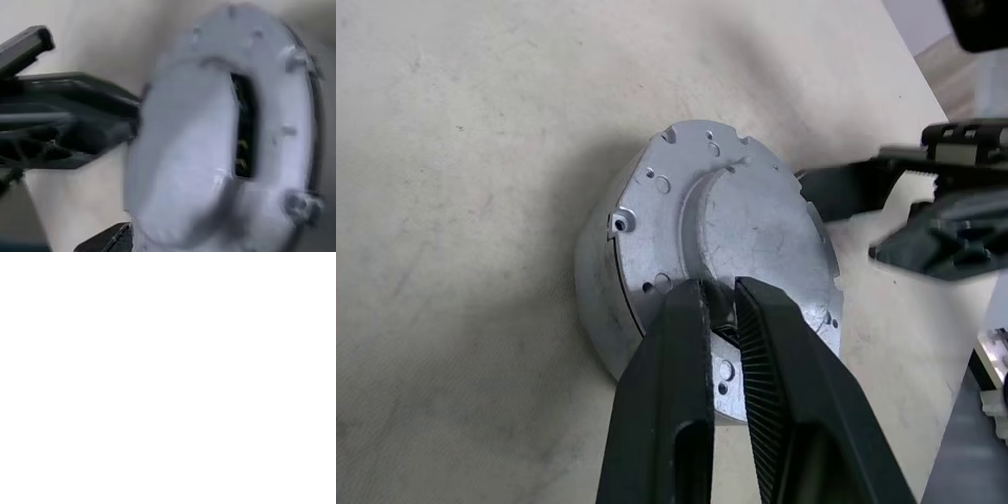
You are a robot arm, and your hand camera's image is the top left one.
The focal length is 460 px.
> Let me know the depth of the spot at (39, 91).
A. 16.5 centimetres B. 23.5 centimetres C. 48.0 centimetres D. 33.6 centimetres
A.
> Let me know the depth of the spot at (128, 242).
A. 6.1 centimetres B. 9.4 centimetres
B.
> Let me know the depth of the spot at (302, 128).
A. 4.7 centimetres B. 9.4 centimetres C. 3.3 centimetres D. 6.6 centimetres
B.
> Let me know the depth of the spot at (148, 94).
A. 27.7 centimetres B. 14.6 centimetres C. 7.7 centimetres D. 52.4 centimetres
B.
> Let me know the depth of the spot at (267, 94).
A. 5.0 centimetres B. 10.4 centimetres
B.
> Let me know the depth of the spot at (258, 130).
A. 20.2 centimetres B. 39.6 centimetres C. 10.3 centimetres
C.
